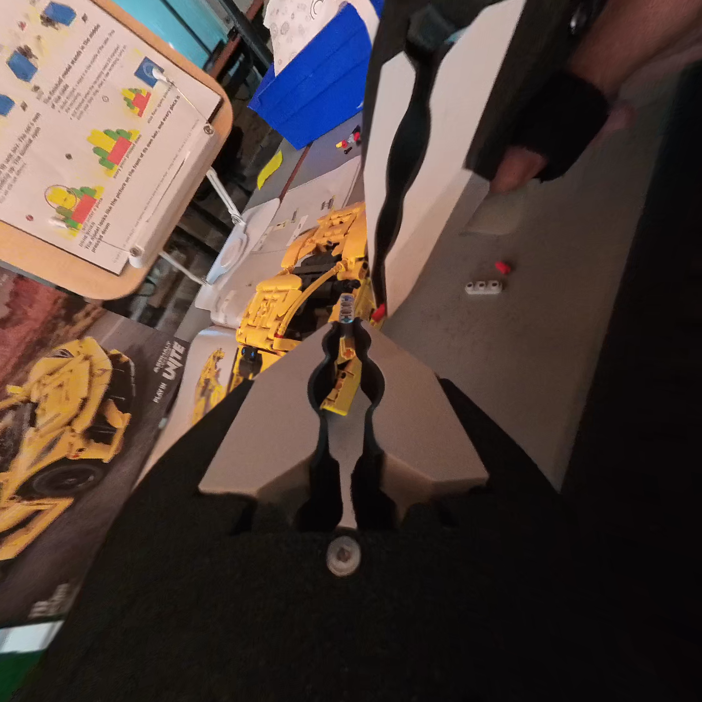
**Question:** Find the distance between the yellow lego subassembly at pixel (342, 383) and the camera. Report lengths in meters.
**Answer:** approx. 0.219 m

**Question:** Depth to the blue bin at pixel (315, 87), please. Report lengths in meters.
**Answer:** approx. 0.425 m

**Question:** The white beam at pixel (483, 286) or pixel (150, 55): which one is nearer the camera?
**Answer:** the white beam at pixel (483, 286)

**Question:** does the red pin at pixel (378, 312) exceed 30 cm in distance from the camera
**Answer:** nope

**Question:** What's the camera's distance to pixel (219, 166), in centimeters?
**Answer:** approx. 202.9 cm

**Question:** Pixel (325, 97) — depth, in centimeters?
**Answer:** approx. 43.8 cm

